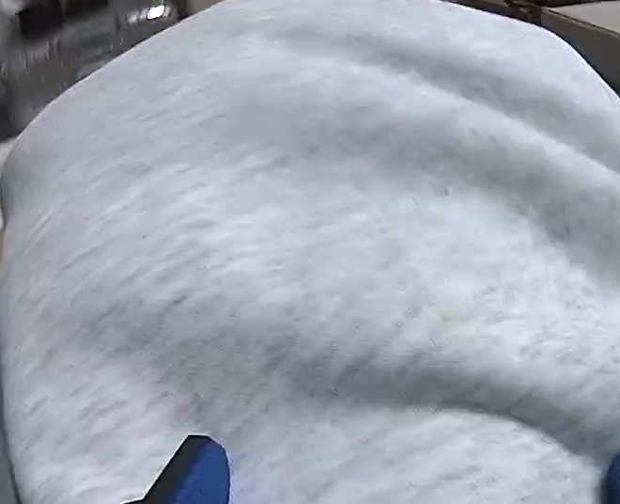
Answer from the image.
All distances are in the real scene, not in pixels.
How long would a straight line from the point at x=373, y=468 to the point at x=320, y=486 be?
It's about 1.2 centimeters.
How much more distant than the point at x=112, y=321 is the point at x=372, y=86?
About 3.7 centimeters.
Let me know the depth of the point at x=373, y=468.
Its depth is about 11.2 centimeters.
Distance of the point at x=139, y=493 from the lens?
I'd estimate 11.4 centimeters.
